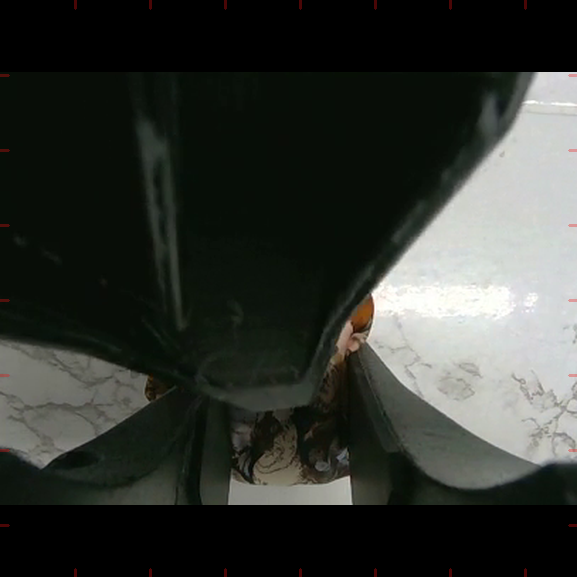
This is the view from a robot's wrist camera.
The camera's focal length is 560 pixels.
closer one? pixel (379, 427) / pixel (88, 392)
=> Pixel (379, 427).
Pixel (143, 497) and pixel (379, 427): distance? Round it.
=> 2 inches.
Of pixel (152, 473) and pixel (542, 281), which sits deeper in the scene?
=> Pixel (542, 281).
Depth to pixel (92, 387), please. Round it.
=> 6 inches.
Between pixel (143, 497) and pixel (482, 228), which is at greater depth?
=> Pixel (482, 228).
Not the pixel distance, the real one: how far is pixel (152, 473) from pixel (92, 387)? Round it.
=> 4 inches.
